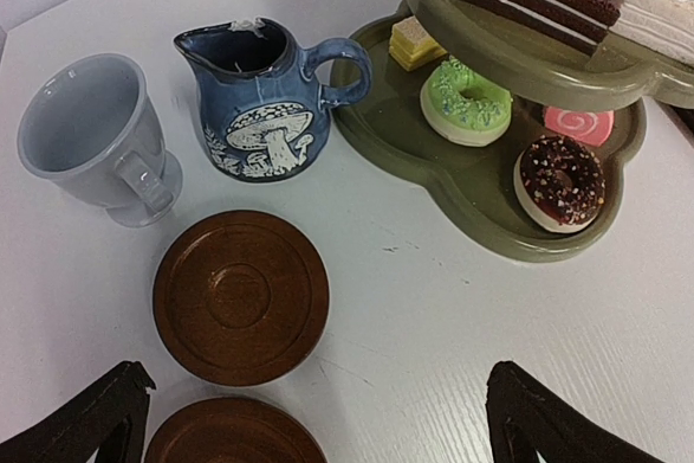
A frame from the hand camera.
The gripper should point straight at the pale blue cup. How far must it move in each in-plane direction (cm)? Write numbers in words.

left by fifteen centimetres, then up by one centimetre

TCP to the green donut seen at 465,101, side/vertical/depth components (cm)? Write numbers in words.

right by ten centimetres, then up by three centimetres, then forward by twenty centimetres

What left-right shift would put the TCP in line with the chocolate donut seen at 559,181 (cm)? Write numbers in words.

right by fifteen centimetres

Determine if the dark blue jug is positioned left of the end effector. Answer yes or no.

yes

